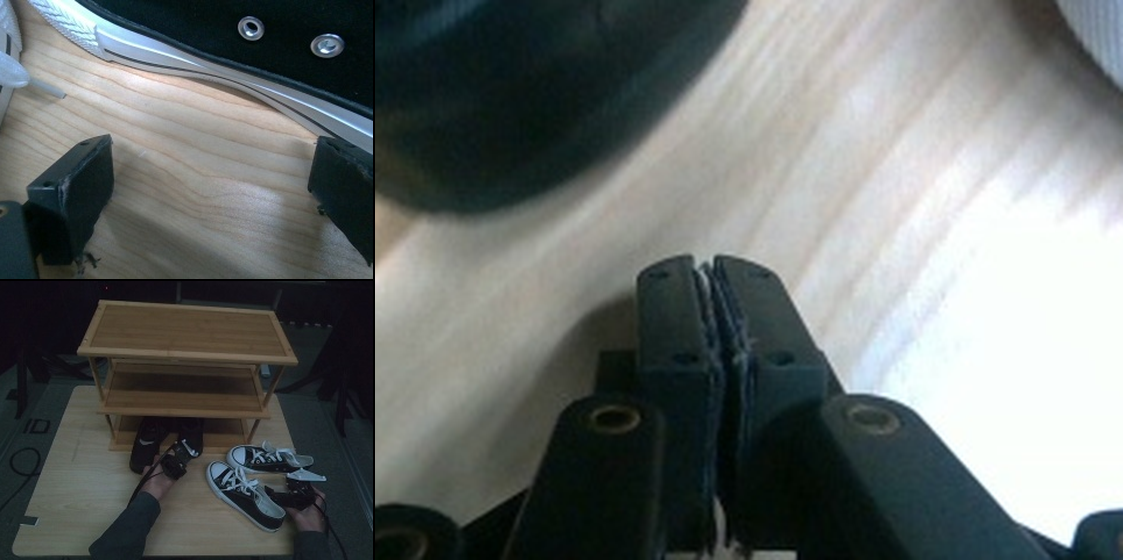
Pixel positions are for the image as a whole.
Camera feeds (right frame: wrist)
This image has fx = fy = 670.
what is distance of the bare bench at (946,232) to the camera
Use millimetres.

121 mm.

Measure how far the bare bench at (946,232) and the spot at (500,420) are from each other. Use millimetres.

84 mm.

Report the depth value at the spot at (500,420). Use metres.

0.113 m.

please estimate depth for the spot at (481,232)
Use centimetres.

12.1 cm.

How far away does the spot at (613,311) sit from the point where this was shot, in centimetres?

11.8 cm.

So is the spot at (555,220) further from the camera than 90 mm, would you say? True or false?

True.

